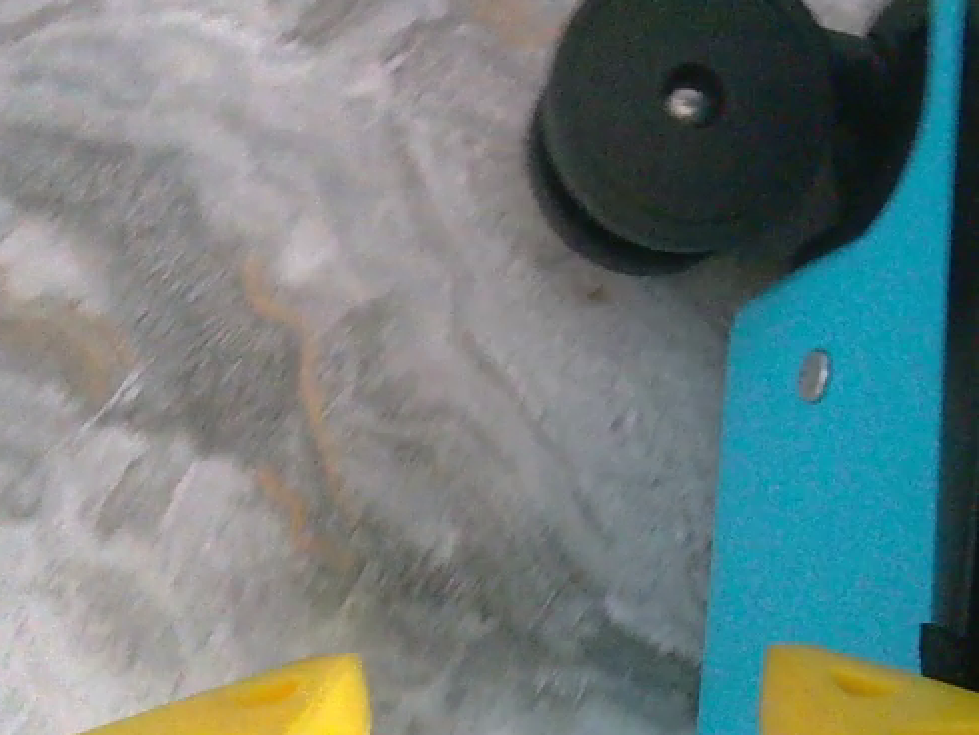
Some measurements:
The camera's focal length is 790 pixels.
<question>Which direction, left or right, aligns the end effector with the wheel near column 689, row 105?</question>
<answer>Right.</answer>
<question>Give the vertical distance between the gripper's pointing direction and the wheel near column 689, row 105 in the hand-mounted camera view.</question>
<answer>5.7 cm up.</answer>
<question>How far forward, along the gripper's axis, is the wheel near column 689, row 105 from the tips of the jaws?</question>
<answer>9.9 cm.</answer>
